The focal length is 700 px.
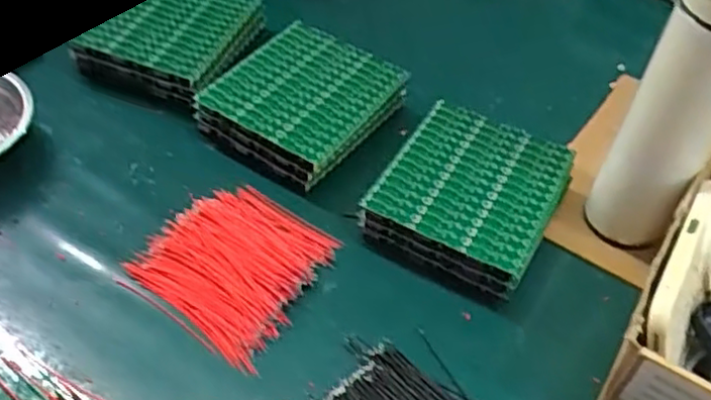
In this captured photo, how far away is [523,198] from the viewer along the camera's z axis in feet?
1.720

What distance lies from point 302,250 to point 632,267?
0.823 feet

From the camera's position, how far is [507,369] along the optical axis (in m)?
0.468

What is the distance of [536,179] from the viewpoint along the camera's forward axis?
54.1 centimetres

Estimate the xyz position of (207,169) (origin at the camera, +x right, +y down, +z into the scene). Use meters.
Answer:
(-0.121, -0.025, 0.569)

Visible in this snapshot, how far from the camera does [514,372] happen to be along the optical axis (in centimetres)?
46.8

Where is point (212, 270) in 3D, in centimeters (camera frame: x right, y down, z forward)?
(-9.9, 4.8, 48.1)

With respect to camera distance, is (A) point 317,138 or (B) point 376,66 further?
(B) point 376,66

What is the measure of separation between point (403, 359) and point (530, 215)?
14.6cm

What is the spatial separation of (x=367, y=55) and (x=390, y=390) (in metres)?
0.306

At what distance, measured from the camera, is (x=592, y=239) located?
55.1 cm

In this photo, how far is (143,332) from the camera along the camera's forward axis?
46.0cm

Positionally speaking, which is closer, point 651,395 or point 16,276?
point 651,395

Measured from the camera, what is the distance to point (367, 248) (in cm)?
53.4

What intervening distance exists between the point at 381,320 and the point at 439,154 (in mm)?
147

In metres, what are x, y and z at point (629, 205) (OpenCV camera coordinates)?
(0.205, 0.004, 0.521)

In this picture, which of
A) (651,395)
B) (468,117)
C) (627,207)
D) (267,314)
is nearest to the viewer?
(651,395)

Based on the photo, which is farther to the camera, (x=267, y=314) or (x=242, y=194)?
(x=242, y=194)

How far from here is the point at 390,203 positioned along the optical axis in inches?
20.16

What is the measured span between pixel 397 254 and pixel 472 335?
0.084 m

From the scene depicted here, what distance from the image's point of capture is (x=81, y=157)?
0.558 meters

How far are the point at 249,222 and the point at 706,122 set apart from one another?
32.4 centimetres

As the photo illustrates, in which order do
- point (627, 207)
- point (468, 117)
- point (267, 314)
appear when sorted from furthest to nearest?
point (468, 117) > point (627, 207) > point (267, 314)
